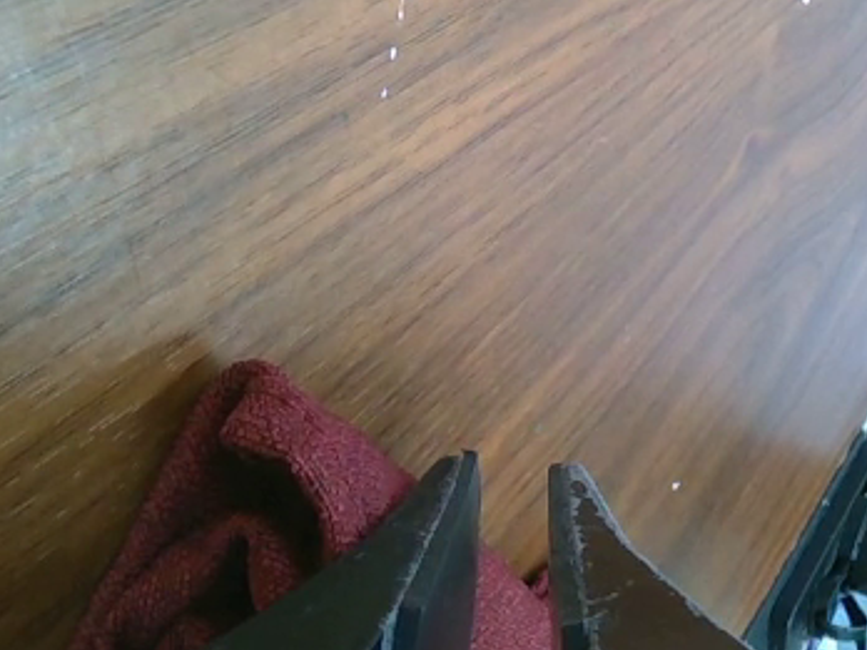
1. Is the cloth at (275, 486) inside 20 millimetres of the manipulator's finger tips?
No.
